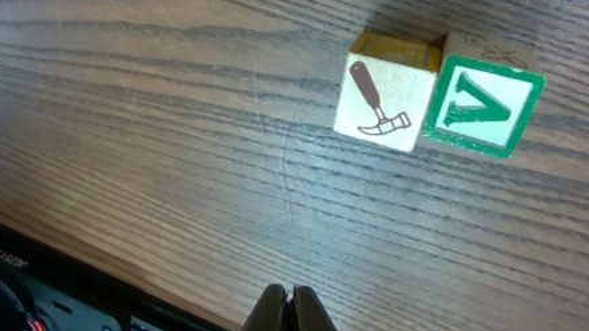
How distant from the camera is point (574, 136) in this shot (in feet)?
0.52

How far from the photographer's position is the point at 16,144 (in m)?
0.26

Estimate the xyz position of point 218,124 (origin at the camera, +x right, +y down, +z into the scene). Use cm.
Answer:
(-3.7, -2.0, 20.8)

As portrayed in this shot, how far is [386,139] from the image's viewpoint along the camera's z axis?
151 mm

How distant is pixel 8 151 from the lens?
270 mm

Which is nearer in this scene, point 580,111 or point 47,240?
point 580,111

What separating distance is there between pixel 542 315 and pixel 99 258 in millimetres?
265

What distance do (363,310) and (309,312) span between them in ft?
0.56

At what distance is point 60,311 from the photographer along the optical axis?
0.964 feet

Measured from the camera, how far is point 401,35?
0.528ft

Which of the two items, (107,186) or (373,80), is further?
(107,186)

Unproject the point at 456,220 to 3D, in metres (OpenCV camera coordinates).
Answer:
(0.071, 0.024, 0.193)

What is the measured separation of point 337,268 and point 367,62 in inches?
4.94

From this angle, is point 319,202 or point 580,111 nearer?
point 580,111

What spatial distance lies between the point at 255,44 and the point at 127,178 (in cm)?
11.9

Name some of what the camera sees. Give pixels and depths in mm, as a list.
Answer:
- hammer block (383, 106): 145 mm

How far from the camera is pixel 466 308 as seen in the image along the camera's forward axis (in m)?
0.21

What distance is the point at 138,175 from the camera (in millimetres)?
243
